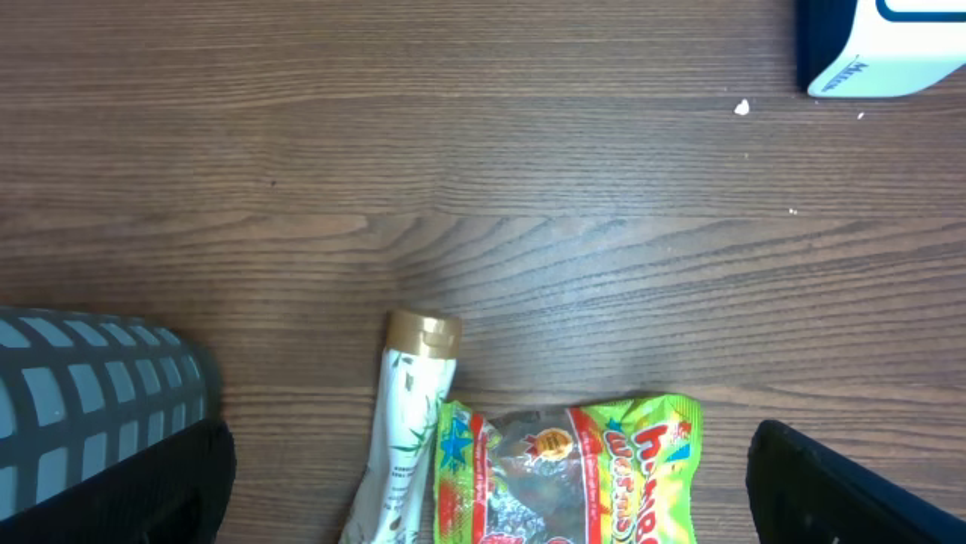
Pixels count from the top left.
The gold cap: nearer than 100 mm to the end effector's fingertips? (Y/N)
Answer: N.
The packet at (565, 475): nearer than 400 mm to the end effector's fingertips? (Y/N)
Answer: Y.
